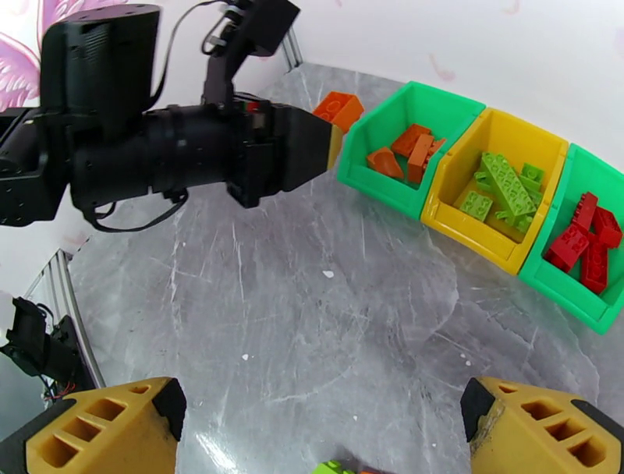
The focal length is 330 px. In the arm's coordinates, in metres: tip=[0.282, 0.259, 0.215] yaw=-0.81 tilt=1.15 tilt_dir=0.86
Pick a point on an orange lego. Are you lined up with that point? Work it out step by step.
Orange lego: at (341, 109)
Where the gripper would land if lowered straight down: (372, 433)
Error right in the picture ≈ 0.007 m (as if seen from straight overhead; perspective puts the point's pixel left of the landing spot)
Error up in the picture ≈ 0.234 m
Picture right, in the arm's axes = (cos(yaw), sin(yaw)) = (cos(-0.81), sin(-0.81)) = (0.689, -0.724)
Picture up, in the arm's axes = (-sin(yaw), cos(yaw)) = (0.724, 0.689)
Move = error right * picture right + error up * picture up = 0.007 * (0.689, -0.724) + 0.234 * (0.724, 0.689) = (0.174, 0.156) m
Target = tip + move = (0.282, 0.259) + (0.174, 0.156) = (0.456, 0.415) m
Length of the move = sqrt(0.174^2 + 0.156^2) = 0.234 m
Lined up (within 0.02 m)? 0.234 >= 0.02, so no
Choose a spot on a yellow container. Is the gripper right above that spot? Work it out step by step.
Yellow container: at (497, 132)
Where the gripper would land if lowered straight down: (372, 433)
Error right in the picture ≈ 0.201 m
Error up in the picture ≈ 0.311 m
Picture right, in the arm's axes = (cos(yaw), sin(yaw)) = (cos(-0.81), sin(-0.81)) = (0.689, -0.724)
Picture up, in the arm's axes = (-sin(yaw), cos(yaw)) = (0.724, 0.689)
Move = error right * picture right + error up * picture up = 0.201 * (0.689, -0.724) + 0.311 * (0.724, 0.689) = (0.364, 0.069) m
Target = tip + move = (0.282, 0.259) + (0.364, 0.069) = (0.646, 0.328) m
Length of the move = sqrt(0.364^2 + 0.069^2) = 0.370 m
Lined up (within 0.02 m)? 0.370 >= 0.02, so no
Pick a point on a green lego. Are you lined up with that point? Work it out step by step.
Green lego: at (477, 204)
Where the gripper would land if lowered straight down: (372, 433)
Error right in the picture ≈ 0.140 m
Error up in the picture ≈ 0.218 m
Picture right, in the arm's axes = (cos(yaw), sin(yaw)) = (cos(-0.81), sin(-0.81)) = (0.689, -0.724)
Picture up, in the arm's axes = (-sin(yaw), cos(yaw)) = (0.724, 0.689)
Move = error right * picture right + error up * picture up = 0.140 * (0.689, -0.724) + 0.218 * (0.724, 0.689) = (0.254, 0.049) m
Target = tip + move = (0.282, 0.259) + (0.254, 0.049) = (0.536, 0.308) m
Length of the move = sqrt(0.254^2 + 0.049^2) = 0.259 m
Lined up (within 0.02 m)? 0.259 >= 0.02, so no
